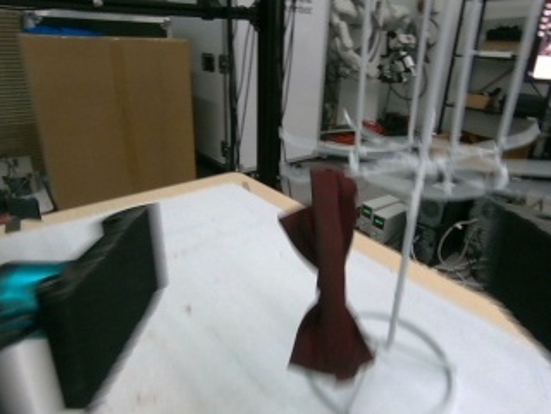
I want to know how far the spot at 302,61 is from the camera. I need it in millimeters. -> Maybe 2569 mm.
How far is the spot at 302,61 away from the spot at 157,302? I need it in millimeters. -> roughly 2433 mm
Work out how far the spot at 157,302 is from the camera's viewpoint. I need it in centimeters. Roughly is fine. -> Around 43 cm.
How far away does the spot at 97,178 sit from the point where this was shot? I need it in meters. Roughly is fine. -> The depth is 1.91 m.
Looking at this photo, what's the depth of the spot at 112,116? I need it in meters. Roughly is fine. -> About 1.84 m from the camera.
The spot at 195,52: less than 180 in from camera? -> Yep
